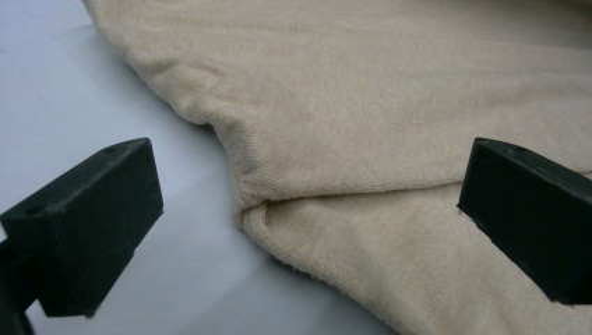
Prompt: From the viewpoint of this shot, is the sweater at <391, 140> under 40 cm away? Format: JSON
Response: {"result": true}

